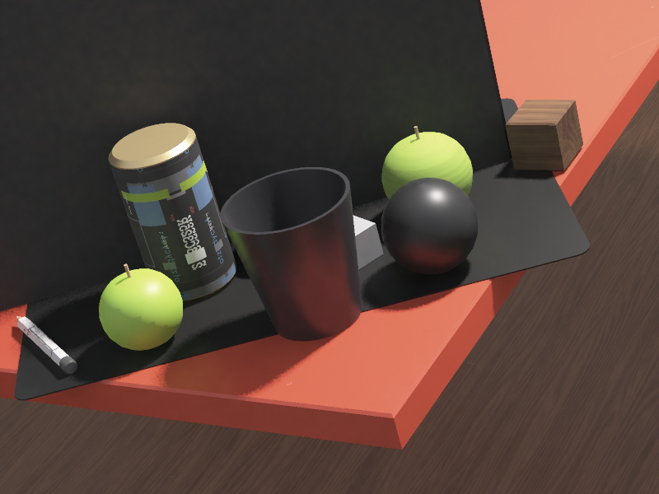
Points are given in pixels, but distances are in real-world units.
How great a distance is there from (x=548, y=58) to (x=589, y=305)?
1.23 metres

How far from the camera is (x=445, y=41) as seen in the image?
47.21 inches

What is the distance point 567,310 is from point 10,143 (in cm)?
155.8

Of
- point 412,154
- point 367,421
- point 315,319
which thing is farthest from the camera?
point 412,154

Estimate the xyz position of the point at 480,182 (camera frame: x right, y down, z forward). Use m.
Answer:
(0.119, -0.051, 1.234)

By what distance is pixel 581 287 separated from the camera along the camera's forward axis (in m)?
2.64

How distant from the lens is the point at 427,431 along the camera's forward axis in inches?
94.30

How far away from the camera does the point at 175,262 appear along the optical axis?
45.63 inches

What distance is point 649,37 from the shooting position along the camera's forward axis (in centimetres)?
139.8

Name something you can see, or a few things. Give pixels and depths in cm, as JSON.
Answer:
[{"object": "ball", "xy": [429, 226], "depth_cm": 108.5}, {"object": "can", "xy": [173, 208], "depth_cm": 113.8}]

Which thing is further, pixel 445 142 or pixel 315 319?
pixel 445 142

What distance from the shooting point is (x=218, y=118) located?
119.8cm

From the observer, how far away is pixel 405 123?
1225 millimetres

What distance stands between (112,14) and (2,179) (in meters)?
0.15

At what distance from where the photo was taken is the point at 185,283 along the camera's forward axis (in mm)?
1168

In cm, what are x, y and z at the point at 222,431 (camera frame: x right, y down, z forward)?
(-17.2, 29.6, 253.1)

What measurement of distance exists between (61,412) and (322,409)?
1746 millimetres
